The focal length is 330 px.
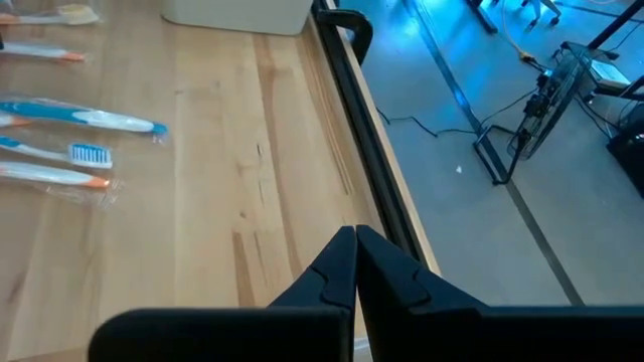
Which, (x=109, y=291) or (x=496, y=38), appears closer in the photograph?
(x=109, y=291)

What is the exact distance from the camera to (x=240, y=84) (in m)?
0.365

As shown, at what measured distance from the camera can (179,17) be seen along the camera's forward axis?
0.379 m

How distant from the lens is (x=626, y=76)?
100.80 inches

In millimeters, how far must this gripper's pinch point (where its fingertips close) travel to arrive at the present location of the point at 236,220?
191

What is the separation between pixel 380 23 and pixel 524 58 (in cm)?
125.7

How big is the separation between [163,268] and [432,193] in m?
1.420

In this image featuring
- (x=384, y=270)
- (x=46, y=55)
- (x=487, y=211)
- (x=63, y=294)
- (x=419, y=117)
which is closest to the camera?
(x=384, y=270)

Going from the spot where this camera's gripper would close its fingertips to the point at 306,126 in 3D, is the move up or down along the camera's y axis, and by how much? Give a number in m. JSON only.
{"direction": "up", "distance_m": 0.079}

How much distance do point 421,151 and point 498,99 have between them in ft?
2.992

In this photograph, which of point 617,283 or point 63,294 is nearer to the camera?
point 63,294

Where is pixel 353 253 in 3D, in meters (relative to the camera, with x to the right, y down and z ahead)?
(0.006, 0.018, 0.081)

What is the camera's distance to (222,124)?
327 millimetres

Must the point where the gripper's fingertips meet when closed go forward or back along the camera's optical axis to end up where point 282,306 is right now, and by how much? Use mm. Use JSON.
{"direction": "back", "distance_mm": 53}

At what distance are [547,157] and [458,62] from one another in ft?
2.816

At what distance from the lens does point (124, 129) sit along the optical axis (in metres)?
0.288

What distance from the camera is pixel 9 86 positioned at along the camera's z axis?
282 millimetres

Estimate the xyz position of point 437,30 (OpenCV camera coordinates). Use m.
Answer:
(0.818, -1.127, 2.423)

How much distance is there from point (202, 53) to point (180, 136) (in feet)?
0.409

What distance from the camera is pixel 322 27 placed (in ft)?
1.490

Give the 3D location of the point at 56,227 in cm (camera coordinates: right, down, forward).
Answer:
(-19.9, 3.5, 23.4)

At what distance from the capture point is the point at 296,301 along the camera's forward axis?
0.059 m

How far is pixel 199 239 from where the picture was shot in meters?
0.260

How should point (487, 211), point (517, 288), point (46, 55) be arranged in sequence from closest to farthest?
point (46, 55), point (517, 288), point (487, 211)

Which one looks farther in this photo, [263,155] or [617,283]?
[617,283]

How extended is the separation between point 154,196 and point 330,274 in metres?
0.246

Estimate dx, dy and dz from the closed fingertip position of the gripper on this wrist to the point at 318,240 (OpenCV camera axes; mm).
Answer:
(-19, 35, 179)
